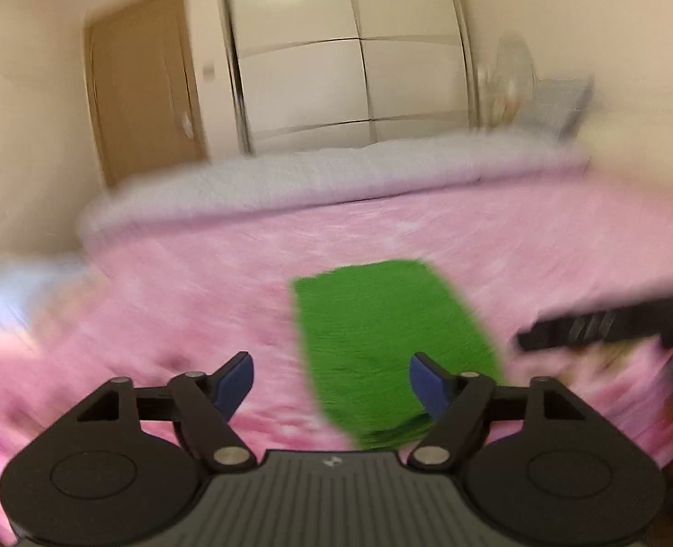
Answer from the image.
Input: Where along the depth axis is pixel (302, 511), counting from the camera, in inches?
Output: 2
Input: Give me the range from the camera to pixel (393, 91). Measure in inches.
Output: 83
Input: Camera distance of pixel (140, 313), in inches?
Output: 21
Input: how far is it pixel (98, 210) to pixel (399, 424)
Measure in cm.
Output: 131
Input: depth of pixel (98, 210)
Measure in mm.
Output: 1062
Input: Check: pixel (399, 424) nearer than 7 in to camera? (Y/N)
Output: N.
